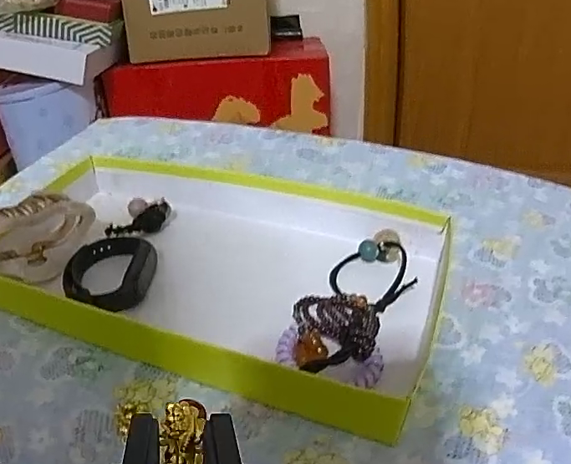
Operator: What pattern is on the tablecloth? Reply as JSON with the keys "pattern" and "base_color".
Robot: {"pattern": "floral", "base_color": "light blue"}
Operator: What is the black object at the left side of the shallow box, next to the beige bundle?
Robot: It is a black wristband that looks like a fitness tracker.
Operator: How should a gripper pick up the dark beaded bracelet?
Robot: Grip gently and lift slowly, avoiding snagging the other items.
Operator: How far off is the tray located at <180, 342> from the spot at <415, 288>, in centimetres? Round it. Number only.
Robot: 15
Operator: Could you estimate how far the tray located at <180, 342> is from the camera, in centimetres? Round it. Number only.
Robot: 22
